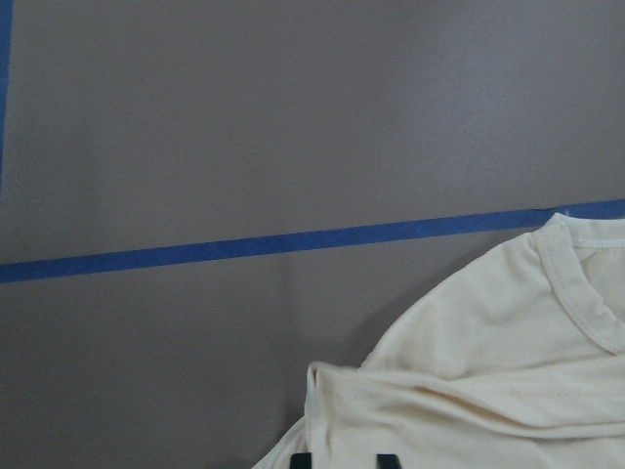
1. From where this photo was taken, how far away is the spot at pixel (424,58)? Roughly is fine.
28 centimetres
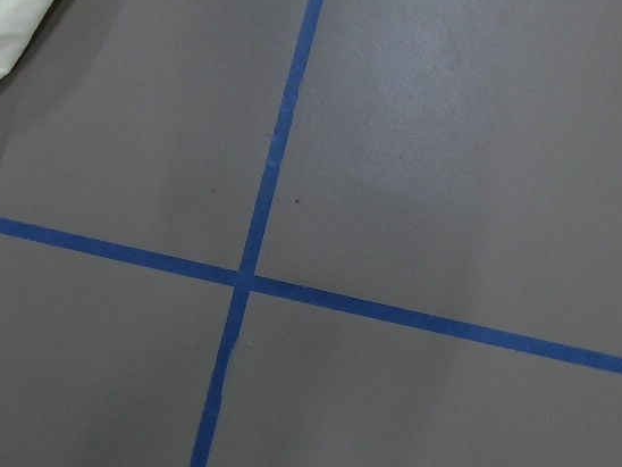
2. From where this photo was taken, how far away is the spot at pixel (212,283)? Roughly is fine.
33 centimetres
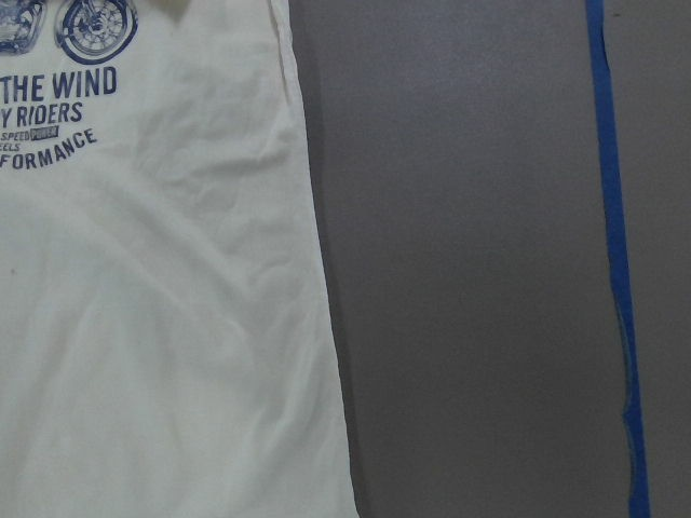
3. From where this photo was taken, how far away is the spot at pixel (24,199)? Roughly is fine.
29 centimetres
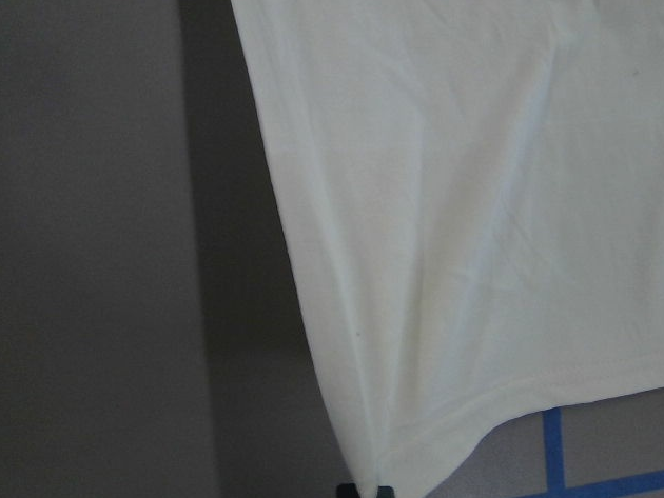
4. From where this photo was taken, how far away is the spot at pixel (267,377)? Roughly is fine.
24 centimetres
